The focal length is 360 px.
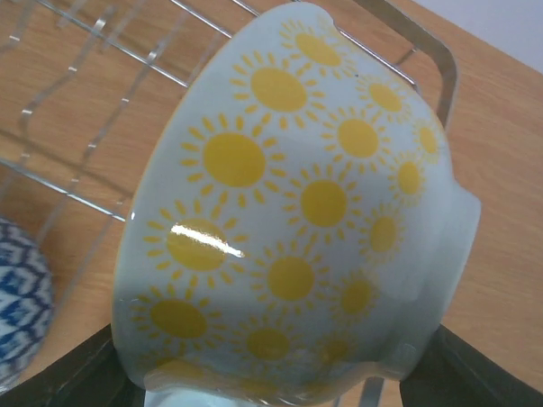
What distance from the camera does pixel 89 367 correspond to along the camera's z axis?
0.207ft

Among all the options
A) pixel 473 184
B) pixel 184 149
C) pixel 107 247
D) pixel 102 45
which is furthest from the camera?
pixel 473 184

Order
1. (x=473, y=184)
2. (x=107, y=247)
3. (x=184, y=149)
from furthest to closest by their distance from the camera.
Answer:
(x=473, y=184) → (x=107, y=247) → (x=184, y=149)

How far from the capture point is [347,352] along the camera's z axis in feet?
0.24

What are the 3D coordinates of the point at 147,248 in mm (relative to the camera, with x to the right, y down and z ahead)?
(-22, 8, 62)

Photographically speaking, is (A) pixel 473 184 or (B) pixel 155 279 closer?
(B) pixel 155 279

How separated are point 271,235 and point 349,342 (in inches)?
1.12

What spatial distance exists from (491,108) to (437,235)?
438 millimetres

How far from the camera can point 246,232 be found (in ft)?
0.21

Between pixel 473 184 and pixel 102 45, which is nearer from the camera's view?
pixel 102 45

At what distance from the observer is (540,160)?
443 mm

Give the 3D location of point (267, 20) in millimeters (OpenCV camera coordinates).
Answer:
(-1, -37, 72)

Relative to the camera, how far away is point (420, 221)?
0.07 m

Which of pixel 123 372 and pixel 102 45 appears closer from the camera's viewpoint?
pixel 123 372

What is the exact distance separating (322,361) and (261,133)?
0.155 ft

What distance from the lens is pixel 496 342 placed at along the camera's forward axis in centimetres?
35.7

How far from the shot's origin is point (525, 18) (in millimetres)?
409

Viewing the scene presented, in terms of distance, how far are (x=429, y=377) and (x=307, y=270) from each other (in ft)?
0.12

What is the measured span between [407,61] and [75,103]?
0.33 metres

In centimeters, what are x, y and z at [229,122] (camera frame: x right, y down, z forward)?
(-0.7, -1.4, 6.3)

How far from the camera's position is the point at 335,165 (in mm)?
66

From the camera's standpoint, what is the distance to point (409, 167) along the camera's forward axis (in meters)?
0.07
